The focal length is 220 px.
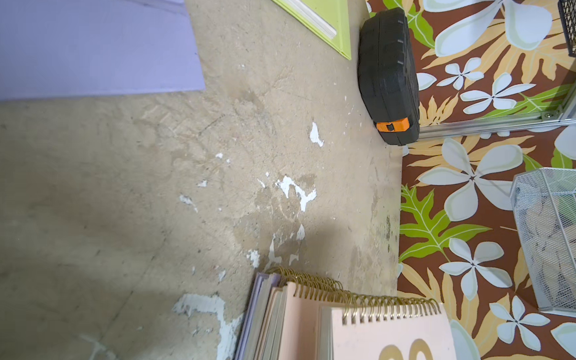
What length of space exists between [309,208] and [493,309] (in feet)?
2.042

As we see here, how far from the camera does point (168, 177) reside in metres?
0.112

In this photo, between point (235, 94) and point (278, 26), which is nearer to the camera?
point (235, 94)

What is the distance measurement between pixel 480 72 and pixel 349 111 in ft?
1.494

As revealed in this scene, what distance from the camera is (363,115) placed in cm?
38.3

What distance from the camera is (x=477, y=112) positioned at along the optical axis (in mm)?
645

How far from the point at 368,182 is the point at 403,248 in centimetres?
40.4

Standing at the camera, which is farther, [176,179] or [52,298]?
[176,179]

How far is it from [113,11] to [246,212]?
113 millimetres

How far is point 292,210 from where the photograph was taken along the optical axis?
20.0 centimetres

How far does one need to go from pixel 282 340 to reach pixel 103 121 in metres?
0.139

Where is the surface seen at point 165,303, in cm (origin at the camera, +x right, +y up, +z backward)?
(-6.0, -5.6, -10.9)

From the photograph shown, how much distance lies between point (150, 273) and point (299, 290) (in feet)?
0.307

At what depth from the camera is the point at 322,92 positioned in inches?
9.97

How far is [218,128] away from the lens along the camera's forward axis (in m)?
0.137

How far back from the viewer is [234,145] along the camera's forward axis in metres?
0.146

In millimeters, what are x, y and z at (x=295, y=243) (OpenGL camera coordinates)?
(7, -54, -203)

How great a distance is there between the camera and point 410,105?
37.7 centimetres

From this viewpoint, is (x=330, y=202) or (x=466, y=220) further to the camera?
(x=466, y=220)

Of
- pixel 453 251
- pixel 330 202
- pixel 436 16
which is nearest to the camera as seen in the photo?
pixel 330 202

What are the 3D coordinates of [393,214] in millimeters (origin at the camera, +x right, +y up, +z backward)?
(273, -83, -572)

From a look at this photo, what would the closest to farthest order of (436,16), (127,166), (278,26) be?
1. (127,166)
2. (278,26)
3. (436,16)

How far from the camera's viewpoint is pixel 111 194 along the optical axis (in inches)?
3.65
